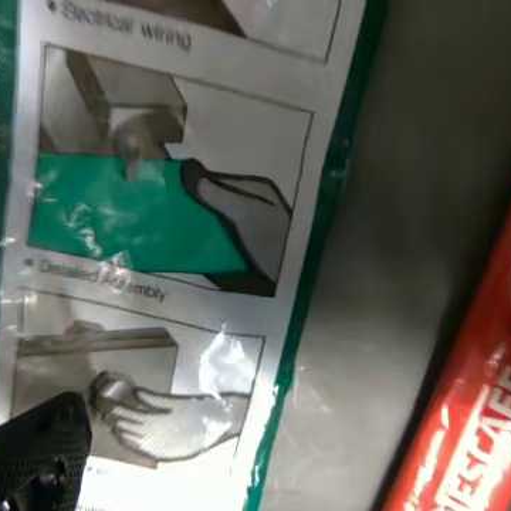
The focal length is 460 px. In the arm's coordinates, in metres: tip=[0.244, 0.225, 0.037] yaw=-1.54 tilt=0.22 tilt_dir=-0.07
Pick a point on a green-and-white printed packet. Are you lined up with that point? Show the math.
Green-and-white printed packet: at (131, 213)
Where the gripper would land: (298, 375)
Offset right in the picture: about -0.036 m
Offset up in the picture: about 0.040 m
Picture right, in the arm's axes = (cos(yaw), sin(yaw)) = (cos(-1.54), sin(-1.54)) = (0.031, -1.000)
Picture up, in the arm's axes = (-sin(yaw), cos(yaw)) = (1.000, 0.031)
Move = offset right * picture right + offset up * picture up = -0.036 * (0.031, -1.000) + 0.040 * (1.000, 0.031) = (0.039, 0.037) m
New position = tip + move = (0.244, 0.225) + (0.039, 0.037) = (0.283, 0.262) m
Distance to move = sqrt(0.039^2 + 0.037^2) = 0.054 m
Lined up (within 0.02 m)? 0.054 >= 0.02, so no
